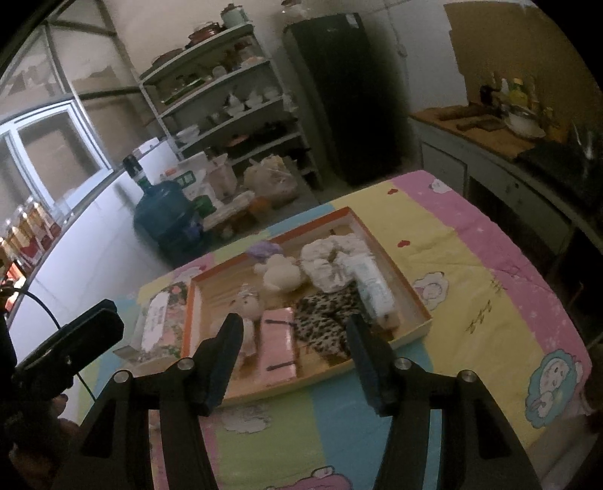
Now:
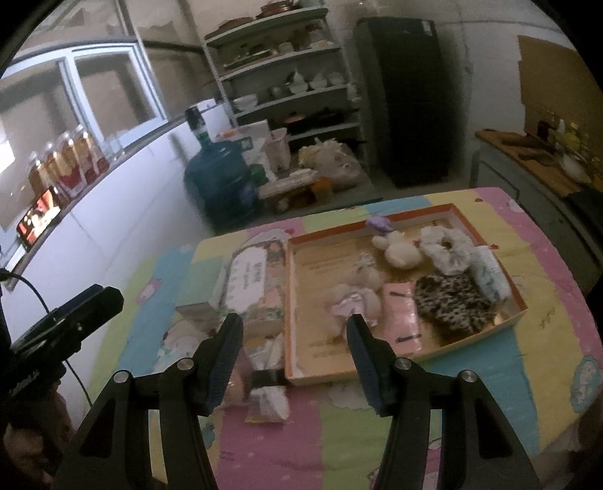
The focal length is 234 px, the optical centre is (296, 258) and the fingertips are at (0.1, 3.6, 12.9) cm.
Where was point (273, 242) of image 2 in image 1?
[175, 285]
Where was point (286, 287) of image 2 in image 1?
[185, 325]
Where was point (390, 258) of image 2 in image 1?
[265, 285]
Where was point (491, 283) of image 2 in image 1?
[369, 298]
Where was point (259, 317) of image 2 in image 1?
[158, 354]
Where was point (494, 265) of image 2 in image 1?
[371, 276]
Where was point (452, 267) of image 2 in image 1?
[333, 282]
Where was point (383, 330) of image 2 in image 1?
[260, 358]
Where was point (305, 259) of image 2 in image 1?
[209, 294]
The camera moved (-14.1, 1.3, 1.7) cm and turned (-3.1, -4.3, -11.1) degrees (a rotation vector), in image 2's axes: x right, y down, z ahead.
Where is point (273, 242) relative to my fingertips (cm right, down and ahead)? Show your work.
In image 1: (175, 285)
Lens distortion: too large to triangulate
Depth by eye ≈ 34.3 cm
Right of the camera = (x - centre x) * depth / focal length = (273 - 296) * 34.3 / 234 = -3.4 cm
Down from the camera = (y - centre y) * depth / focal length = (242 - 258) * 34.3 / 234 = -2.3 cm
From the fingertips = (right, down, depth) - fingertips = (-3.4, -2.3, 34.3) - (0.1, 3.6, 12.9) = (-3.5, -5.9, 21.4) cm
Between the fingers? no
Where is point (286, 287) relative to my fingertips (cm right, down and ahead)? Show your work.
In image 1: (185, 325)
Lens distortion: too large to triangulate
Depth by eye ≈ 30.3 cm
Right of the camera = (x - centre x) * depth / focal length = (286 - 296) * 30.3 / 234 = -1.3 cm
Down from the camera = (y - centre y) * depth / focal length = (287 - 258) * 30.3 / 234 = 3.8 cm
From the fingertips = (right, down, depth) - fingertips = (-1.3, 3.8, 30.3) - (0.1, 3.6, 12.9) = (-1.4, 0.2, 17.4) cm
Between the fingers? no
